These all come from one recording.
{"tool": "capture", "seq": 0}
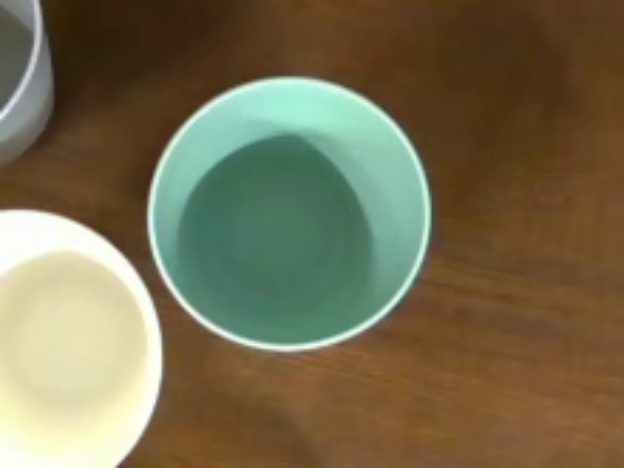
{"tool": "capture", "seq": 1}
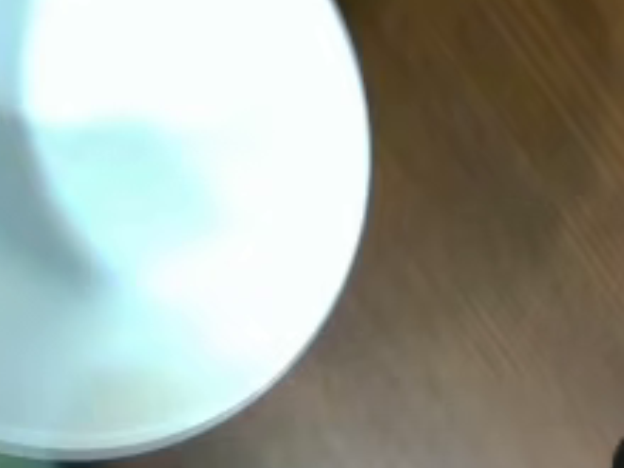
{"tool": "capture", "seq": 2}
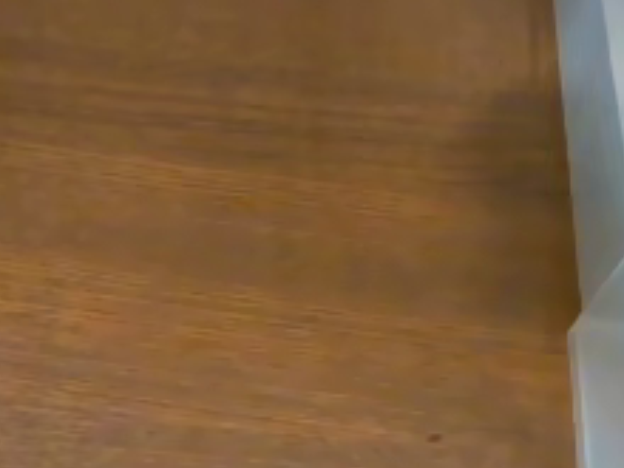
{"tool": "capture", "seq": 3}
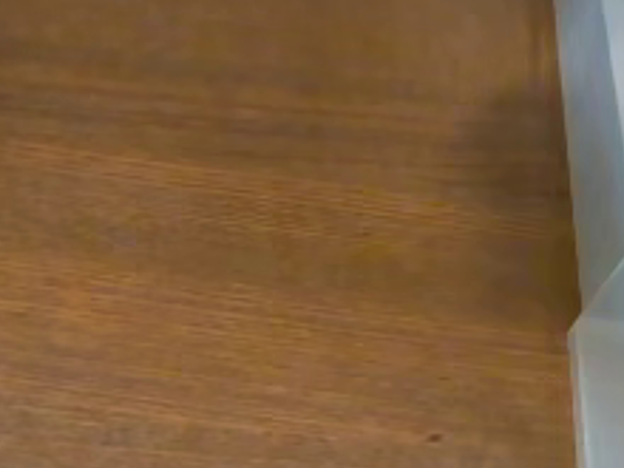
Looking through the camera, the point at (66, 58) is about 35.9 centimetres away.
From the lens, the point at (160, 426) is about 30.8 centimetres away.
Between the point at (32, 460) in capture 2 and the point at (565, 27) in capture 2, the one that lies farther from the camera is the point at (565, 27) in capture 2.
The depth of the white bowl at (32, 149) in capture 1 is 20.7 centimetres.
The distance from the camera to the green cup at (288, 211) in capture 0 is 33.9 centimetres.
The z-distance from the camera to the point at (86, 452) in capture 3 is 30.1 centimetres.
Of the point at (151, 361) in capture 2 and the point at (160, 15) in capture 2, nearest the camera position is the point at (151, 361) in capture 2.
